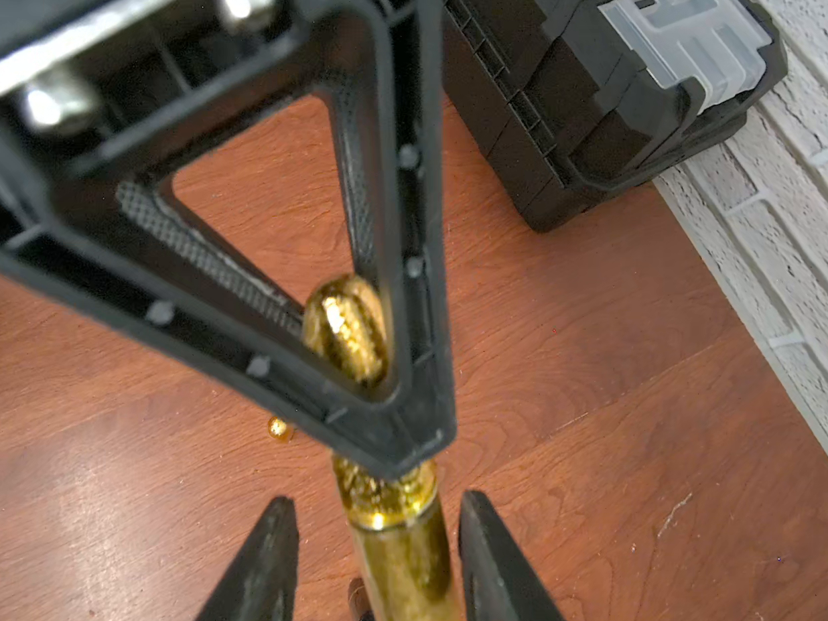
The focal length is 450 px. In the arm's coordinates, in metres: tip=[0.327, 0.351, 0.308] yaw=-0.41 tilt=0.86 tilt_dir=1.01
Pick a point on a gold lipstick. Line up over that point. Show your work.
Gold lipstick: pixel (403, 581)
Going straight down, the gripper lands at: (390, 524)
Error right in the picture ≈ 0.002 m
Error up in the picture ≈ -0.009 m
Picture right, in the arm's axes = (cos(yaw), sin(yaw)) = (cos(-0.41), sin(-0.41)) = (0.917, -0.399)
Picture up, in the arm's axes = (-sin(yaw), cos(yaw)) = (0.399, 0.917)
Move = error right × picture right + error up × picture up = 0.002 × (0.917, -0.399) + (-0.009) × (0.399, 0.917) = (-0.002, -0.009) m
Target = tip + move = (0.327, 0.351) + (-0.002, -0.009) = (0.325, 0.342) m
Distance to move = √((-0.002)² + (-0.009)²) = 0.009 m
Already lined up (within 0.02 m)? 0.009 < 0.02, so yes
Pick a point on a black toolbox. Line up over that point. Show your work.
Black toolbox: pixel (564, 78)
Going straight down, the gripper lands at: (390, 524)
Error right in the picture ≈ 0.166 m
Error up in the picture ≈ 0.278 m
Picture right, in the arm's axes = (cos(yaw), sin(yaw)) = (cos(-0.41), sin(-0.41)) = (0.917, -0.399)
Picture up, in the arm's axes = (-sin(yaw), cos(yaw)) = (0.399, 0.917)
Move = error right × picture right + error up × picture up = 0.166 × (0.917, -0.399) + 0.278 × (0.399, 0.917) = (0.263, 0.189) m
Target = tip + move = (0.327, 0.351) + (0.263, 0.189) = (0.590, 0.540) m
Distance to move = √(0.263² + 0.189²) = 0.324 m
Already lined up (within 0.02 m)? 0.324 ≥ 0.02, so no
